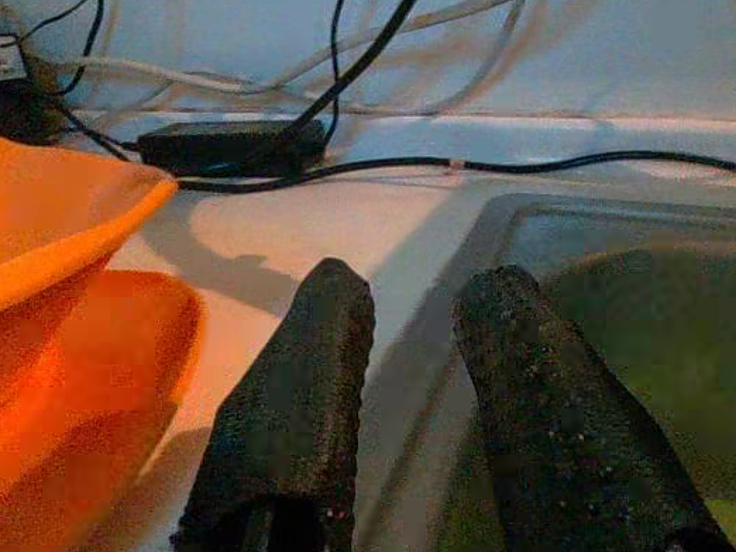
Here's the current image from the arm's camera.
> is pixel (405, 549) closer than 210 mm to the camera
yes
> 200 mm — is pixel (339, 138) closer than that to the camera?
no
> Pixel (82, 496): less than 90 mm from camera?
no
